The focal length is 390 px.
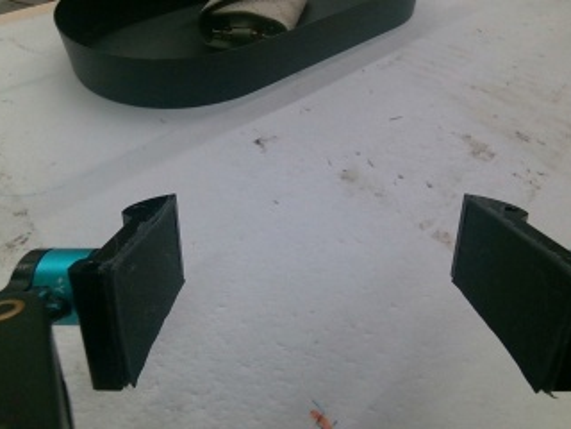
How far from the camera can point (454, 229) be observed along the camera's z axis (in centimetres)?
16.6

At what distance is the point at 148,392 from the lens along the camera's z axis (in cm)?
11.7

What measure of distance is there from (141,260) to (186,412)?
60mm

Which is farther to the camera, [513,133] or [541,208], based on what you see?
[513,133]

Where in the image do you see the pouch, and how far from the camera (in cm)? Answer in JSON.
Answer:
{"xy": [250, 20], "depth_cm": 25.3}

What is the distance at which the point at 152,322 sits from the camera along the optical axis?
0.274 ft

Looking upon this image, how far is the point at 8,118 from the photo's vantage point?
0.682 ft

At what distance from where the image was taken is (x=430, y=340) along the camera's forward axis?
133 mm

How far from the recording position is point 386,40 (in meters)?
0.299

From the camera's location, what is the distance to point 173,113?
0.218 m

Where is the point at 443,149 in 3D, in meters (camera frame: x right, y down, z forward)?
(0.084, -0.035, 0.205)

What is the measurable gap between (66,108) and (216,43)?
10.9 centimetres

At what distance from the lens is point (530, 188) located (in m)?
0.186

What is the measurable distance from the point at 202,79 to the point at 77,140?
7.3 centimetres

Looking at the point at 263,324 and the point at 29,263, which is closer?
the point at 29,263

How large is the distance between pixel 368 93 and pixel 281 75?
5.6 cm

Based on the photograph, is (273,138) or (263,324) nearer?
(263,324)

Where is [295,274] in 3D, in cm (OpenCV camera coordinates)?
(0.4, 2.3, 14.7)
